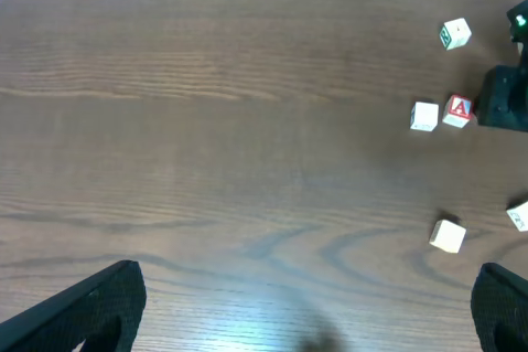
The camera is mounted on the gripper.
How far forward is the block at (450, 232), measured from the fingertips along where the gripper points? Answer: 27.9 cm
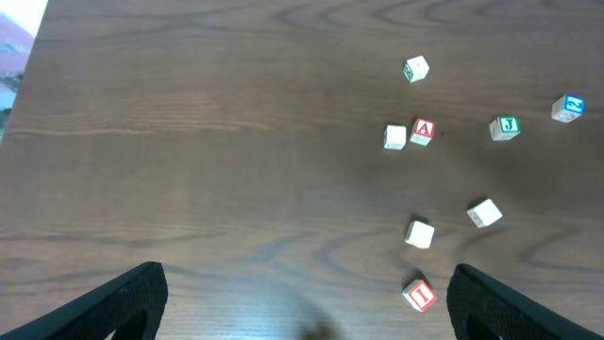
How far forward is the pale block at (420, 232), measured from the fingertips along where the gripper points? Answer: 29.1 cm
